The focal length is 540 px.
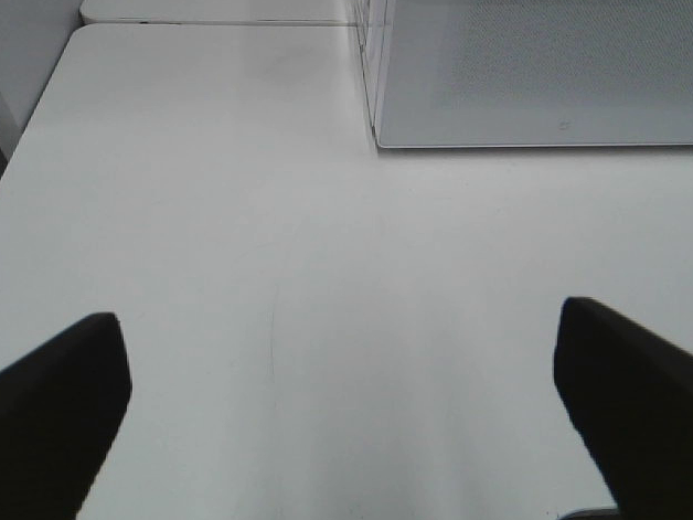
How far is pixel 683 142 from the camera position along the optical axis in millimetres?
540

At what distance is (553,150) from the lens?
54.4 cm

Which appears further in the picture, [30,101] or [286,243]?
[30,101]

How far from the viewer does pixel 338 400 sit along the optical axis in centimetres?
37.6

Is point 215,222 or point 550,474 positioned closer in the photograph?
point 550,474

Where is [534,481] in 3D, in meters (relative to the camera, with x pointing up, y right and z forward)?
(-0.137, 0.117, 0.348)

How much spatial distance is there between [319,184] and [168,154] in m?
0.152

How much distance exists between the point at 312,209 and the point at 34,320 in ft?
0.764

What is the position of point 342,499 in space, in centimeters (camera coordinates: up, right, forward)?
(-14.4, -0.2, 33.7)

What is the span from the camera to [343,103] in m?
0.585

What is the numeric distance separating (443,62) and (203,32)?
356mm

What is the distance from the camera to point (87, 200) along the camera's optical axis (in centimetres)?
48.4

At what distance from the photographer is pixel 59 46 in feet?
2.042

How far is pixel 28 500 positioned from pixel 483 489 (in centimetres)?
30.8

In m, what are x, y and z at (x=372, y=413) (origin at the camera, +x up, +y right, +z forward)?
(-0.103, 0.017, 0.371)

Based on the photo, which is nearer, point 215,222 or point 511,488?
point 511,488

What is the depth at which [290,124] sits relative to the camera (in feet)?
1.837

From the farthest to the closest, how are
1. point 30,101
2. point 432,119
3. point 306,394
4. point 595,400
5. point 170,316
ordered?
point 30,101 > point 432,119 > point 170,316 > point 306,394 > point 595,400

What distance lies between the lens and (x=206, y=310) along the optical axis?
41.6 centimetres

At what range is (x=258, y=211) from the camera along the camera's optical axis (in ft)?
1.580

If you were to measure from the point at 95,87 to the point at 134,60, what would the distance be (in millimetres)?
63

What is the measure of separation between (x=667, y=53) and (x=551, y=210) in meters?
0.160

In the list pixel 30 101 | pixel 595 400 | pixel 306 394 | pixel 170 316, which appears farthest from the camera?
pixel 30 101
